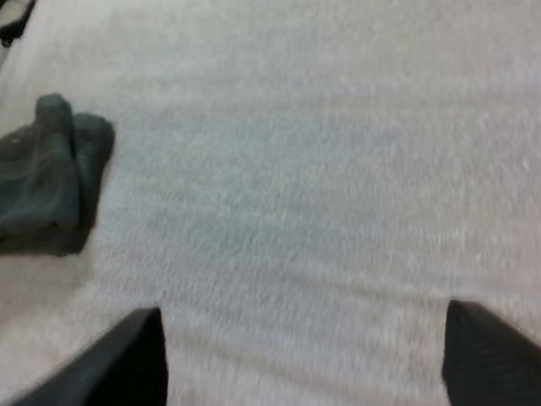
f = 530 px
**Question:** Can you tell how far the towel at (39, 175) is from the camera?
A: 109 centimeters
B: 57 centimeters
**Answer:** B: 57 centimeters

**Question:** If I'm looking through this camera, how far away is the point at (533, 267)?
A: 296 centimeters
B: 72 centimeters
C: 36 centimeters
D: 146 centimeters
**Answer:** C: 36 centimeters

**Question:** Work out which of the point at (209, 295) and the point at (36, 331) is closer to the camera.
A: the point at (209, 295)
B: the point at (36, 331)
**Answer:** A: the point at (209, 295)

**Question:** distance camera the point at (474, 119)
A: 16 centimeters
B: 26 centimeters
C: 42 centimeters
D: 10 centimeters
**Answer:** C: 42 centimeters

